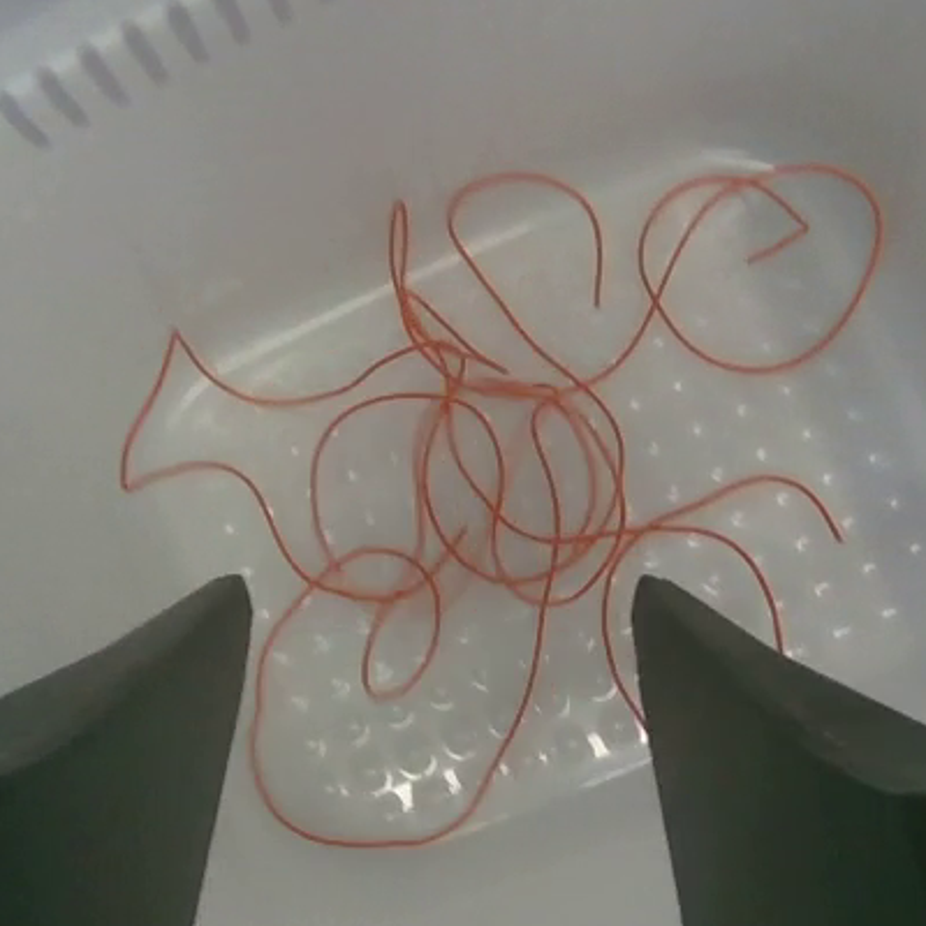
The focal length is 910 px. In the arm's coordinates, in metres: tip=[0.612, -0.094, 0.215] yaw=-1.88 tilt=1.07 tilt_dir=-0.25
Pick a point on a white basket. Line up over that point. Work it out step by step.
White basket: at (186, 156)
Spot straight below the gripper: (498, 648)
Offset right in the picture ~ -0.083 m
Offset up in the picture ~ 0.139 m
Picture right, in the arm's axes = (cos(yaw), sin(yaw)) = (cos(-1.88), sin(-1.88)) = (-0.304, -0.953)
Picture up, in the arm's axes = (-sin(yaw), cos(yaw)) = (0.953, -0.304)
Move = offset right * picture right + offset up * picture up = -0.083 * (-0.304, -0.953) + 0.139 * (0.953, -0.304) = (0.158, 0.037) m
Goal = tip + move = (0.612, -0.094) + (0.158, 0.037) = (0.770, -0.057) m
Length of the move = sqrt(0.158**2 + 0.037**2) = 0.162 m
Lined up to begin with (within 0.02 m)? 0.162 >= 0.02, so no
